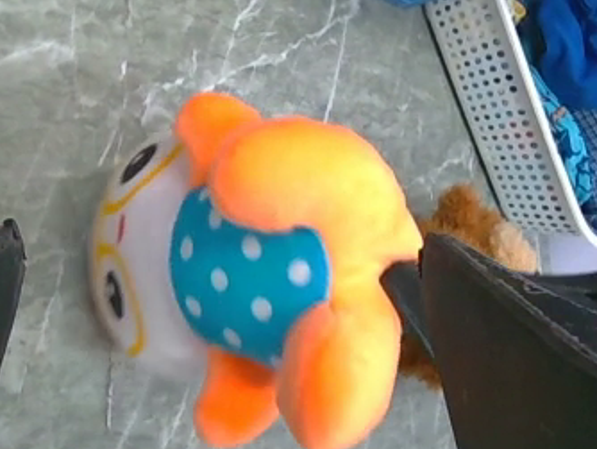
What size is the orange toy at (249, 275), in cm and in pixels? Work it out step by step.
Real size ≈ 12.3 cm
Endpoints: (217, 446), (279, 118)
Size in the image = sqrt((279 - 217)^2 + (446 - 118)^2) = 334 px
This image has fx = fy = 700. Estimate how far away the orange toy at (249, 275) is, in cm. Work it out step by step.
Distance = focal length * real size / size in the image = 700 * 12.3 / 334 = 25.8 cm
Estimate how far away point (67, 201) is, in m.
0.37
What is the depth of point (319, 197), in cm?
23.4
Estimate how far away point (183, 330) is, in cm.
28.1
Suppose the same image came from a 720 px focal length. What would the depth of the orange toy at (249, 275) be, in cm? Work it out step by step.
Distance = focal length * real size / size in the image = 720 * 12.3 / 334 = 26.5 cm
